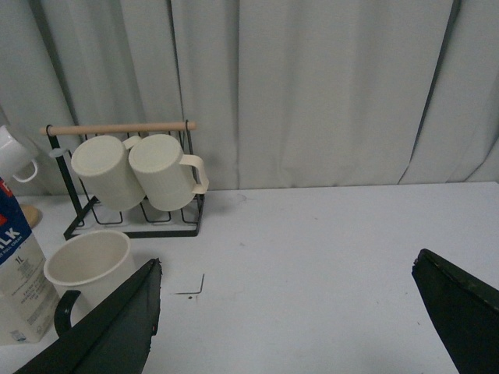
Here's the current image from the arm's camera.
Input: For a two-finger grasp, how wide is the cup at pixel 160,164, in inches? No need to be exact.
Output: 3 inches
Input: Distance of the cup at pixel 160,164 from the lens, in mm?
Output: 425 millimetres
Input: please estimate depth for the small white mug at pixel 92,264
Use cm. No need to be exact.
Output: 40 centimetres
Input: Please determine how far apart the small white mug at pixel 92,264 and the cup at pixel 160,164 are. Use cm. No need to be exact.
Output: 16 centimetres
